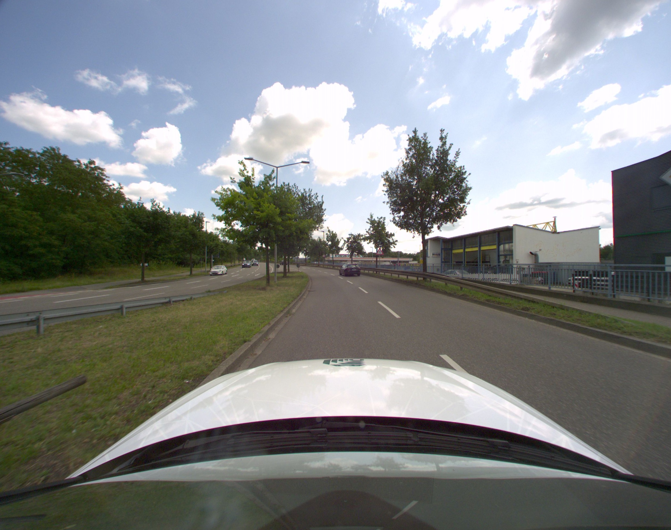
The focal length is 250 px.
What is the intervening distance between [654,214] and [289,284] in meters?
20.9

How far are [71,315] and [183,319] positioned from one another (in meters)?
2.54

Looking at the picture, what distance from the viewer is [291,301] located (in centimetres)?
928

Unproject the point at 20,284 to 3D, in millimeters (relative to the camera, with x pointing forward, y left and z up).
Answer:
(20323, 25912, -1684)

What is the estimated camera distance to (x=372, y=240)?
27532mm

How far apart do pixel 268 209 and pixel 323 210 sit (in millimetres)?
13548

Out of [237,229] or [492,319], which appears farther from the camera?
[237,229]

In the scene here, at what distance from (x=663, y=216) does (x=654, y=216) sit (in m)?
0.35

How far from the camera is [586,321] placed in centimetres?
530

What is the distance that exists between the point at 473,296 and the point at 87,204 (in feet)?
129

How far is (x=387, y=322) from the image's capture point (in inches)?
252

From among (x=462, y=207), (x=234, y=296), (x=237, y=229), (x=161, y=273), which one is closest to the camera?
(x=234, y=296)

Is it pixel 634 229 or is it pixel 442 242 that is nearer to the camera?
pixel 634 229

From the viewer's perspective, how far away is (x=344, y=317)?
7.03 m

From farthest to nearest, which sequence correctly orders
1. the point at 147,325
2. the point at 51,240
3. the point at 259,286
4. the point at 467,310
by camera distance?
1. the point at 51,240
2. the point at 259,286
3. the point at 467,310
4. the point at 147,325

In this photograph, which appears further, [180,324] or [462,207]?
[462,207]

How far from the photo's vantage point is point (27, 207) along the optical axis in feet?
84.8

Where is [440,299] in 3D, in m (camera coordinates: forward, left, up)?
(10.02, -4.02, -1.40)

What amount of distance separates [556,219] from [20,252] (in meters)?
54.4

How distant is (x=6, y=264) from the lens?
2213 centimetres

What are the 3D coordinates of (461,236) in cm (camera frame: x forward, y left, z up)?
(3594, -1741, 379)

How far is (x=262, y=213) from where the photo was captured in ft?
43.3

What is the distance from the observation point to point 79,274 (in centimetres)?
2933
